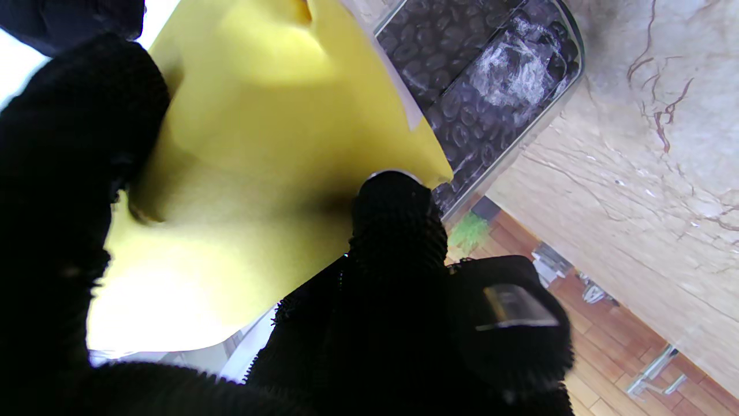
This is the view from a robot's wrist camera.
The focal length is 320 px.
Depth-wise, which is further back, point (624,359) or point (264,248)? Tell me briefly.
=> Point (624,359) is further away.
Point (60,85) — depth? Tell me briefly.
=> Roughly 3.2 in from the viewpoint.
Which has the larger depth value, point (406,229) or point (234,257)? Tell me briefly.
=> The farther one is point (234,257).
Is the gap between the camera and point (362,270) smaller than 2 in?
=> no
Please tell me the depth of point (138,175) as seen from the camera. Tell me briefly.
=> About 4.1 in from the camera.
